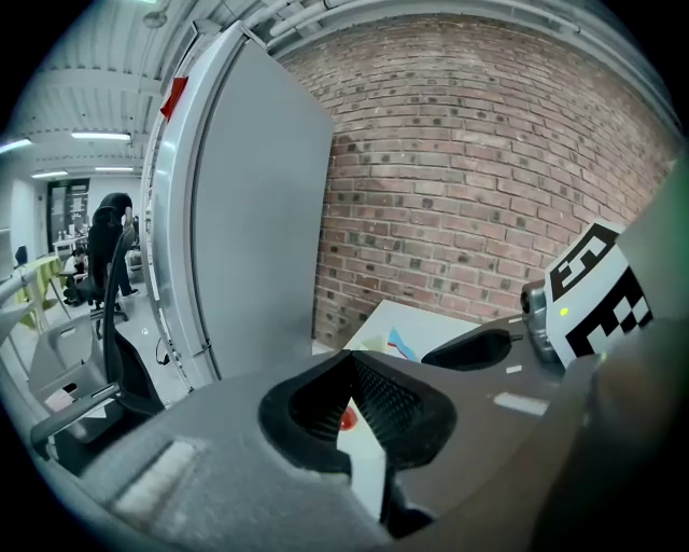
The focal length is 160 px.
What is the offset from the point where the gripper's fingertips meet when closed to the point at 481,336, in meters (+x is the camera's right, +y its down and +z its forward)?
(0.123, 0.009, 0.014)

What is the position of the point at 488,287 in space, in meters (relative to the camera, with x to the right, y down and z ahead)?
(0.518, 0.056, 0.483)

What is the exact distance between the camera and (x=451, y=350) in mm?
139

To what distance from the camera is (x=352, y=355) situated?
9.9cm

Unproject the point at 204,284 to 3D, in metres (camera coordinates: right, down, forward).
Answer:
(-0.317, 0.027, 0.293)

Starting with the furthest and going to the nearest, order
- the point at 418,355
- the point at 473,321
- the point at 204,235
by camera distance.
1. the point at 473,321
2. the point at 418,355
3. the point at 204,235

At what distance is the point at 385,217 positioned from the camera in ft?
2.00

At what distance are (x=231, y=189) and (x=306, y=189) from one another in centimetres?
27.6

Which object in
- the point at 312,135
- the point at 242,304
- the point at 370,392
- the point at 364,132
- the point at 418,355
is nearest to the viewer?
the point at 370,392

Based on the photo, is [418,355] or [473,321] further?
[473,321]

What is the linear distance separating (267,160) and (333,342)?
836mm

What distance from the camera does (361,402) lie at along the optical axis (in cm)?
8.5

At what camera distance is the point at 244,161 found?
30.5 centimetres

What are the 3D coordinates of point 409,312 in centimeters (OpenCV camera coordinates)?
(23.2, 14.7, 56.6)

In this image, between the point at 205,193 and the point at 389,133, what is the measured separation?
68.0 centimetres

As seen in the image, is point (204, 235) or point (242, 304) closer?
point (204, 235)

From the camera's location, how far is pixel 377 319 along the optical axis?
1.594 feet

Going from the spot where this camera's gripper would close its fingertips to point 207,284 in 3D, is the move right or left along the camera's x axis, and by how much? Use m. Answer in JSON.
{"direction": "left", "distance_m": 0.322}

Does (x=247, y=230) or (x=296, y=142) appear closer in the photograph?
(x=247, y=230)

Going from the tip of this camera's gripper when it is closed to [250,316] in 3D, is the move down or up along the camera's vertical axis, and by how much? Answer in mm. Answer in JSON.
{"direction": "down", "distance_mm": 79}

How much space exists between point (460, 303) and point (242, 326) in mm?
742

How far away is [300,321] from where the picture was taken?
2.260 feet

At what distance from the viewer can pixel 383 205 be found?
60.5 cm

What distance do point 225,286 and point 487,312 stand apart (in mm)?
851

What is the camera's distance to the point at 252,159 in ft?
1.05

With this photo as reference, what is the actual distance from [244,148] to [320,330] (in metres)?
0.84

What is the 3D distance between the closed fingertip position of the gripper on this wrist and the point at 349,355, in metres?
0.01
